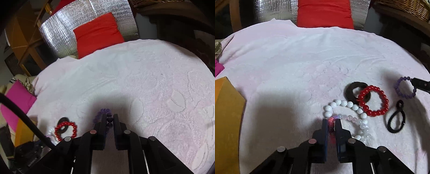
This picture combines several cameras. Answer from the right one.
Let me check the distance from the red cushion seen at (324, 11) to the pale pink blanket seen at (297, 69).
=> 60.4 cm
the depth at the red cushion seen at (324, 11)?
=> 54.8 cm
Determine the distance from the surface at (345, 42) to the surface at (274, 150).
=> 36.1 cm
